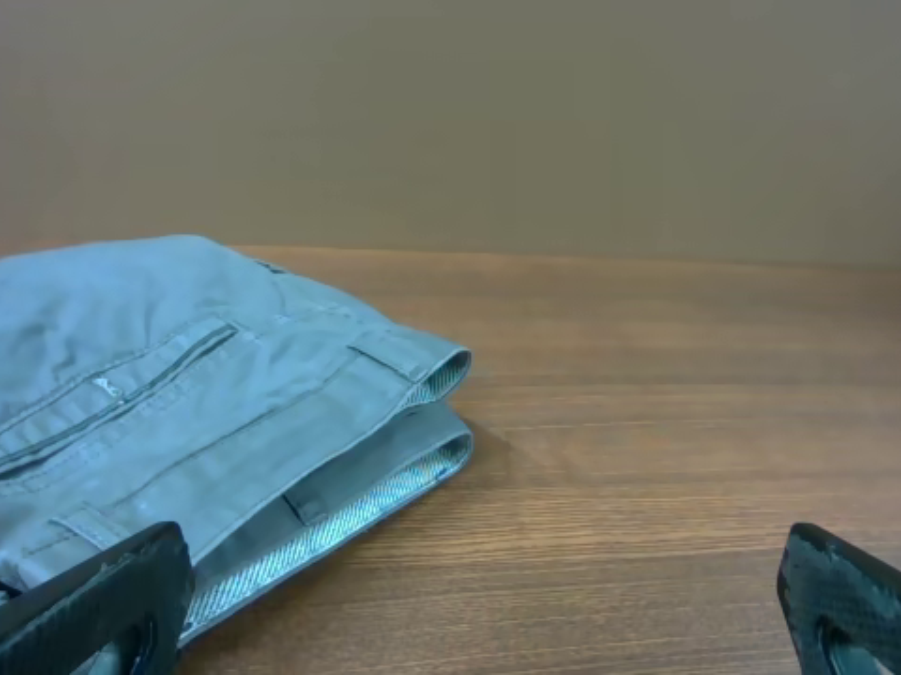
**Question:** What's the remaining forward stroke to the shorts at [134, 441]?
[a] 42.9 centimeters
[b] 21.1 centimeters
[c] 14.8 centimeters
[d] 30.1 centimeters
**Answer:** [c]

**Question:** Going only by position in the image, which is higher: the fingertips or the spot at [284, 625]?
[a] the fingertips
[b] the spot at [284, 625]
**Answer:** [a]

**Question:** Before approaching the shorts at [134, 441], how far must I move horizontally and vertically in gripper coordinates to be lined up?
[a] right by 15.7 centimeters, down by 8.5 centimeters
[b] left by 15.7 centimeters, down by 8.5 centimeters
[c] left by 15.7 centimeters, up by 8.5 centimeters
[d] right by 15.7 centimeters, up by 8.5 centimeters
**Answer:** [b]

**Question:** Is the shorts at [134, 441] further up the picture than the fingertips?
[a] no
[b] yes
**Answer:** [b]

